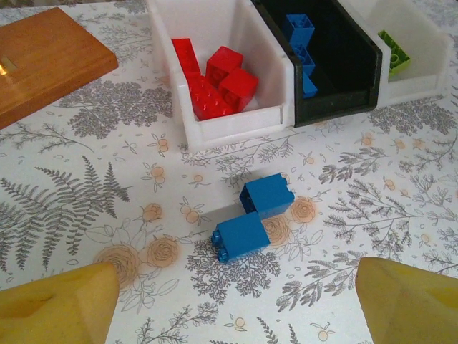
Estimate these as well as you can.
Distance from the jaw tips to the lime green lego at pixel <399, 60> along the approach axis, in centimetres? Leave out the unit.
35.8
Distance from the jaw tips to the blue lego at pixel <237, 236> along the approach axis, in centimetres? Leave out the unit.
12.1
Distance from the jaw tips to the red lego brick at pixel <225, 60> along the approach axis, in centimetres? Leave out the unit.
29.3
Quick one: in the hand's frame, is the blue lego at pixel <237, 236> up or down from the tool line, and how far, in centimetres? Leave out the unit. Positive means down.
+8.2
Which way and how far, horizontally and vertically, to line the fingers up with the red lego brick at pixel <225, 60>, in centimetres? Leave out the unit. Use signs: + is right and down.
[-1.1, -4.7]
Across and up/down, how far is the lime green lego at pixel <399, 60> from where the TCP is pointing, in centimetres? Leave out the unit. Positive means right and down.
[+23.8, -4.3]
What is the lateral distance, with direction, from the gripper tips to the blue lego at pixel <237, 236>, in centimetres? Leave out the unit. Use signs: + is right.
+0.3
